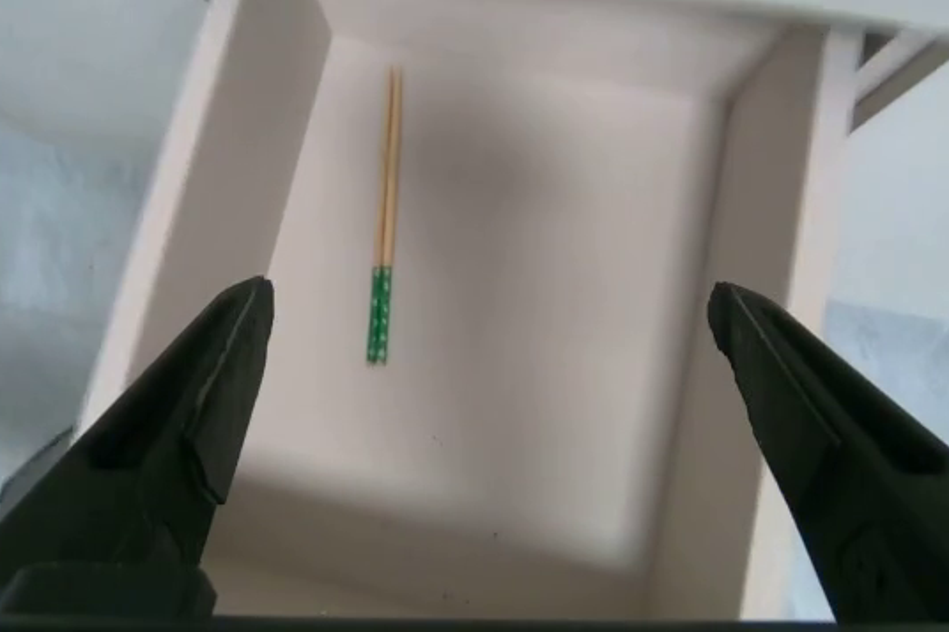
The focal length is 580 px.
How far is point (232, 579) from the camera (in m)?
0.397
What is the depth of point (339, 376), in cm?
42.4
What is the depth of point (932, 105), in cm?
30.3
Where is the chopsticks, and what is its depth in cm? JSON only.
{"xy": [381, 218], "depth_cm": 42.9}
